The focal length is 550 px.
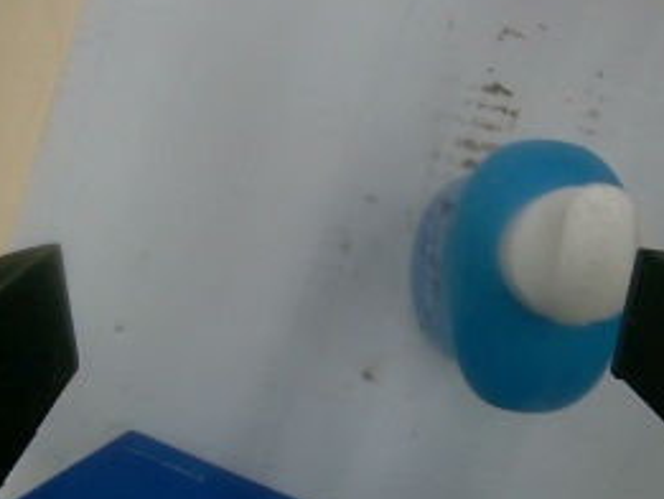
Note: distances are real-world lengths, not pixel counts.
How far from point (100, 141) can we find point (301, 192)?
0.134 m

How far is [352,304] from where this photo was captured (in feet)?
1.071

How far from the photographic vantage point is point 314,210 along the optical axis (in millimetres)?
329

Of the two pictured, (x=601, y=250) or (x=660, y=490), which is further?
(x=660, y=490)

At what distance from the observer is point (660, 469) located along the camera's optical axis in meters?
0.313

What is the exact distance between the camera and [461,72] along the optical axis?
1.068ft

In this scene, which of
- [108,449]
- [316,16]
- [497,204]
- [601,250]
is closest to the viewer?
[601,250]

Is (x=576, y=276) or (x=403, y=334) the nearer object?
(x=576, y=276)

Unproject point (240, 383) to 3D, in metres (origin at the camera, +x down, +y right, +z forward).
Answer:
(0.080, -0.056, 0.330)

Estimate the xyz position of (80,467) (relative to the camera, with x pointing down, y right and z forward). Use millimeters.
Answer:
(112, -129, 273)

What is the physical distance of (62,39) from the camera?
361mm

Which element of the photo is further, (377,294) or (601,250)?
(377,294)

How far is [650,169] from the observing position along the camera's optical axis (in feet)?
1.040

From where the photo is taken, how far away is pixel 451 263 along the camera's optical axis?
0.565ft

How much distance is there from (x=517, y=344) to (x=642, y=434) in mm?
206

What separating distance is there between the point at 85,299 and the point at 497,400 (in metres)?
0.263

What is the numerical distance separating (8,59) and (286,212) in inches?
8.94

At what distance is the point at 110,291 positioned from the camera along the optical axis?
337 millimetres

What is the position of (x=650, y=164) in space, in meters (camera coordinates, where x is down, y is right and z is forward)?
(-0.047, 0.174, 0.317)

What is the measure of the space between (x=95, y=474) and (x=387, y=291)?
7.27 inches

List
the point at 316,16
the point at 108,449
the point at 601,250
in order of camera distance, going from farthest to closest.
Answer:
the point at 316,16
the point at 108,449
the point at 601,250

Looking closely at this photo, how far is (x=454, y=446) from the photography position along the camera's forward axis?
32.1 centimetres
